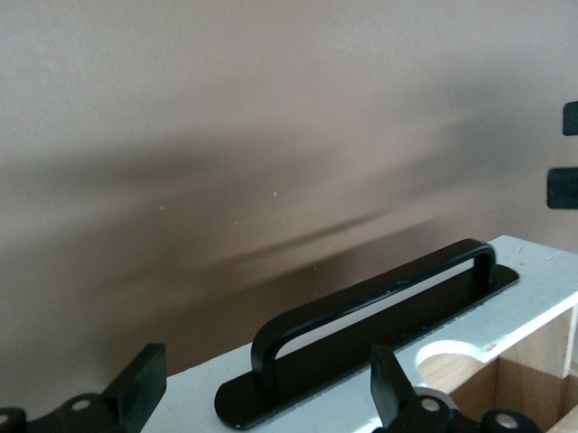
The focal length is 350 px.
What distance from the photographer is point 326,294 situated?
37.4cm

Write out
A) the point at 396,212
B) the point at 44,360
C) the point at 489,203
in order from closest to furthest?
the point at 44,360 → the point at 396,212 → the point at 489,203

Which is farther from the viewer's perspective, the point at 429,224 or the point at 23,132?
the point at 429,224

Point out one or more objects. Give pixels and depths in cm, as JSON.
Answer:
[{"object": "handle", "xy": [379, 298], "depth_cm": 19.3}, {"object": "panel", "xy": [543, 280], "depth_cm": 23.5}]

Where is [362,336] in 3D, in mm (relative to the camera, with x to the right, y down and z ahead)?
(40, 66, 197)

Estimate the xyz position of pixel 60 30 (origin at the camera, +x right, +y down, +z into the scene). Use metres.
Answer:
(-0.141, -0.116, 0.212)

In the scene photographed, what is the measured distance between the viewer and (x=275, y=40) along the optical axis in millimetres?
276

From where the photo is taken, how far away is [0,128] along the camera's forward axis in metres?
0.211

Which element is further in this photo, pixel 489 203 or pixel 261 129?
pixel 489 203

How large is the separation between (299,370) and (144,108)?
0.657 feet

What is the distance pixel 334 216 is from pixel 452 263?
0.504 feet

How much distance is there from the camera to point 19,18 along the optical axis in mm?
202

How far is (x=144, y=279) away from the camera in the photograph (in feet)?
0.910

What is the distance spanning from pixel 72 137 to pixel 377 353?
0.746ft

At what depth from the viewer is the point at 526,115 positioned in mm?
463

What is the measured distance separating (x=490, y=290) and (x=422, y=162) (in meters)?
0.202

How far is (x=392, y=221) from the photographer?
0.393 meters

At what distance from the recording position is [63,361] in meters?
0.264
